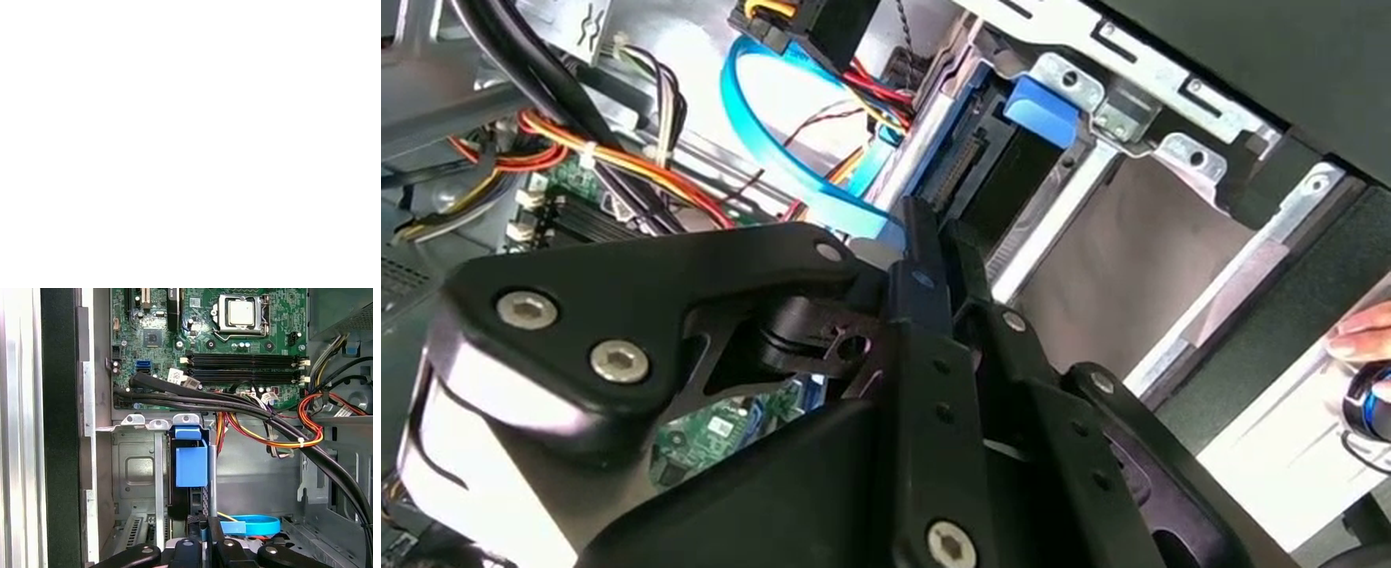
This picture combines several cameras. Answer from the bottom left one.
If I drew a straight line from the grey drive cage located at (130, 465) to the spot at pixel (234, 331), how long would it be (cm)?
21.4
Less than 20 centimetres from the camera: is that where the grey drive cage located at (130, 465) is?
no
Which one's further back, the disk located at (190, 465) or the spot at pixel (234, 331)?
spot at pixel (234, 331)
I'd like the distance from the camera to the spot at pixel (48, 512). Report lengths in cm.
13.9
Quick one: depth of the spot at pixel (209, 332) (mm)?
305
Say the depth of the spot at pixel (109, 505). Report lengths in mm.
277
